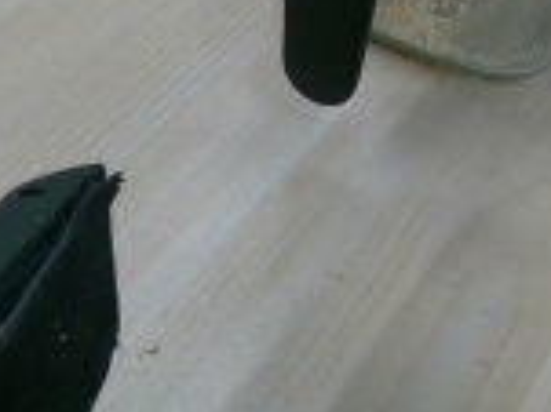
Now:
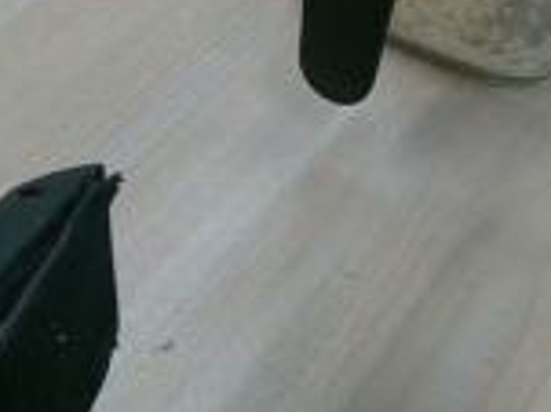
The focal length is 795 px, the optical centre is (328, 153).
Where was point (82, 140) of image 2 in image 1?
[67, 144]
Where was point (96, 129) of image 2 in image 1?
[82, 133]
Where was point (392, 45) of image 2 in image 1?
[378, 45]
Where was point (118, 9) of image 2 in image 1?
[104, 12]
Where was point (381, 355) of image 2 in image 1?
[368, 356]
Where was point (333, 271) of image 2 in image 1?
[320, 273]
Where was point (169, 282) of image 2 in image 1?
[156, 286]
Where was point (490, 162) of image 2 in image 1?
[477, 160]
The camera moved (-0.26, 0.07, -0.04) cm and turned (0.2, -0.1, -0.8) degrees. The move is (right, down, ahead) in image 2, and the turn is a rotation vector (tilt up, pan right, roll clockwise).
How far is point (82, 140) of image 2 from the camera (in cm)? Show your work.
Same point in image 1: (67, 144)
Lens distortion: small
Without the rotation = (67, 144) rotated by (-0.2, 0.1, 0.8) degrees = (69, 143)
Parallax in x = 69 - 82 = -13 px
Pixels from centre = 69 - 328 = -259 px
Depth = (focal length × move right - pixels from centre × move ahead) / parallax = (795 × (-0.26) - (-259) × (-0.04)) / (-13) = (-206.7 - 10.36) / (-13) = -217.06 / (-13) = 16.7 cm
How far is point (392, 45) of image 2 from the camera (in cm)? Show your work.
Same point in image 1: (378, 45)
Lens distortion: small
Without the rotation = (378, 45) rotated by (-0.2, 0.1, 0.8) degrees = (381, 49)
Parallax in x = 381 - 392 = -11 px
Pixels from centre = 381 - 328 = 53 px
Depth = (focal length × move right - pixels from centre × move ahead) / parallax = (795 × (-0.26) - 53 × (-0.04)) / (-11) = (-206.7 - (-2.12)) / (-11) = -204.58 / (-11) = 18.6 cm
